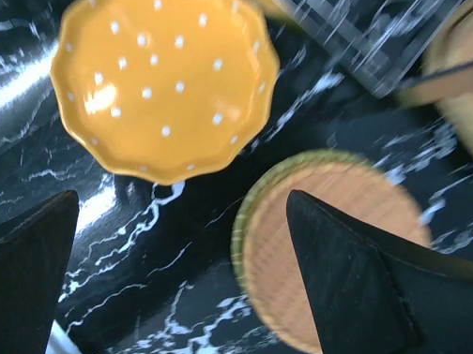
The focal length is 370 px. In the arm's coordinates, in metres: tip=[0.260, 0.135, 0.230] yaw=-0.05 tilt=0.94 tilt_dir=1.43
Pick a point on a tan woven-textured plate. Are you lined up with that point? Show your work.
Tan woven-textured plate: at (271, 245)
Spot straight below the gripper: (160, 186)
Error right in the picture ≈ 0.104 m
Error up in the picture ≈ -0.058 m
Picture right, in the arm's axes = (cos(yaw), sin(yaw)) = (cos(-0.05), sin(-0.05)) = (0.999, -0.050)
Picture up, in the arm's axes = (-sin(yaw), cos(yaw)) = (0.050, 0.999)
Move = error right × picture right + error up × picture up = 0.104 × (0.999, -0.050) + (-0.058) × (0.050, 0.999) = (0.101, -0.063) m
Goal = tip + move = (0.260, 0.135) + (0.101, -0.063) = (0.361, 0.072) m
Distance to move = √(0.101² + (-0.063)²) = 0.119 m
Lined up (within 0.02 m)? 0.119 ≥ 0.02, so no
